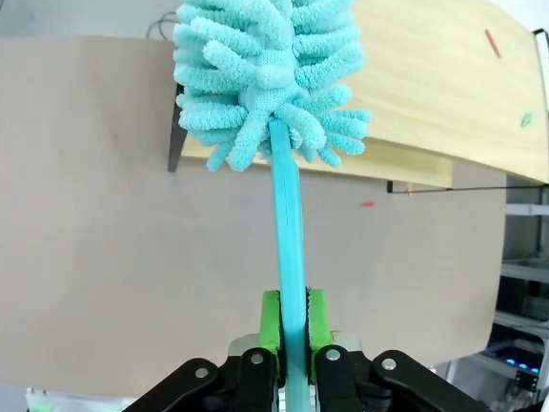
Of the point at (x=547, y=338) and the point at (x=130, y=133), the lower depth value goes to the point at (x=130, y=133).
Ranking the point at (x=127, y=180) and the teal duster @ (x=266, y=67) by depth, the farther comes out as the point at (x=127, y=180).
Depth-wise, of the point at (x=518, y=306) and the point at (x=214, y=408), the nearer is the point at (x=214, y=408).
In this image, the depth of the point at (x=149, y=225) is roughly 50.5 cm.
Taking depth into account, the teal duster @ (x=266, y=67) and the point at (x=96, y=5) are 163.6 cm apart.
